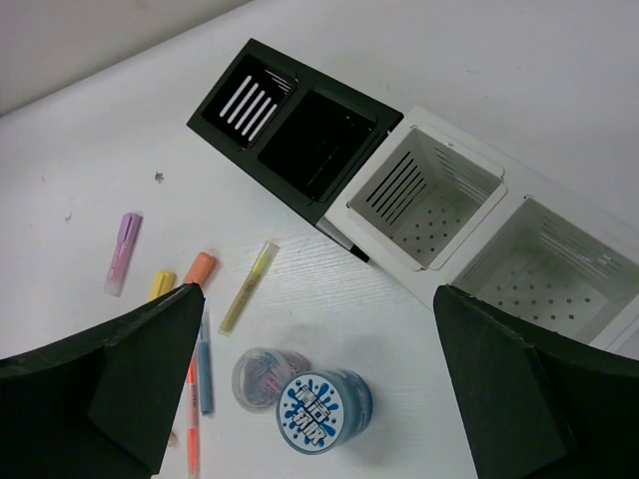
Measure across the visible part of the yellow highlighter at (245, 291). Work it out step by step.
True size ≈ 11.7 cm
Endpoints: (222, 333), (273, 244)
Size in pixels = √((273 - 222)² + (333 - 244)²) = 103 px
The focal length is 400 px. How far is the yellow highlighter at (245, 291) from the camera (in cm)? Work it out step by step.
Depth = focal length × true size / size in pixels = 400 × 11.7 / 103 = 45.4 cm
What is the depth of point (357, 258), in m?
0.408
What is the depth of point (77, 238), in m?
0.615
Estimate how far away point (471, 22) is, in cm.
42.6
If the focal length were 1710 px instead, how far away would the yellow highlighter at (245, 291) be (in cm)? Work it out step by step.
Depth = focal length × true size / size in pixels = 1710 × 11.7 / 103 = 194.2 cm
